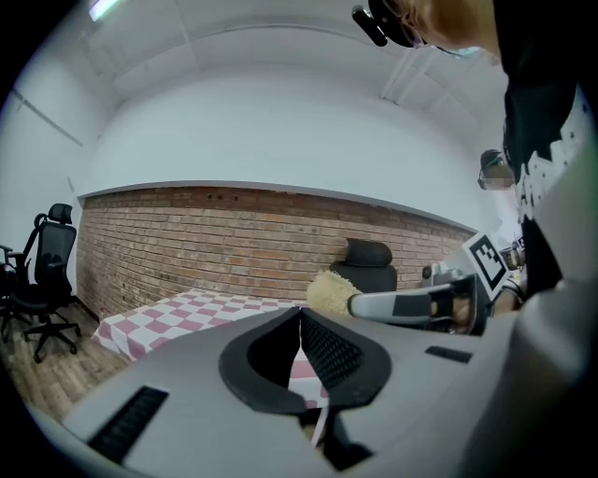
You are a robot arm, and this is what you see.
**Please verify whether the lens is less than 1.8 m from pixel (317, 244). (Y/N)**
Y.

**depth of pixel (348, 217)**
0.945 m.

